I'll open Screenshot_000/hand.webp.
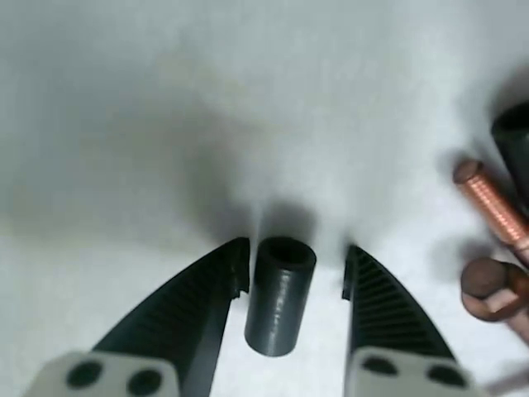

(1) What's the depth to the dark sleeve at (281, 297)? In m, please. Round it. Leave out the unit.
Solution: 0.12
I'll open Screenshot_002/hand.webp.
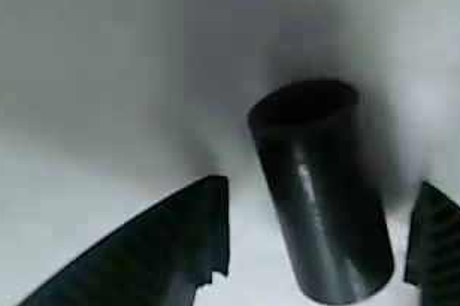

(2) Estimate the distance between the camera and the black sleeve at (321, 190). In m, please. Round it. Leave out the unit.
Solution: 0.11
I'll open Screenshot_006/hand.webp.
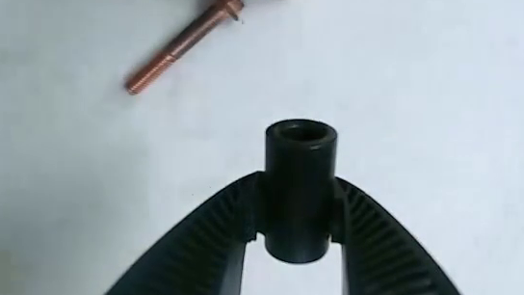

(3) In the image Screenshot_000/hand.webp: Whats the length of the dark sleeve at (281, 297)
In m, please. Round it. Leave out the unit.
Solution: 0.04
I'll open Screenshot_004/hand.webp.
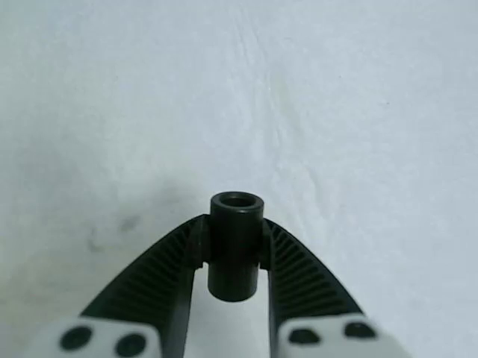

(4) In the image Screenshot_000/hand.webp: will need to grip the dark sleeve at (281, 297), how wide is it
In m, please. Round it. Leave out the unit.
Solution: 0.02
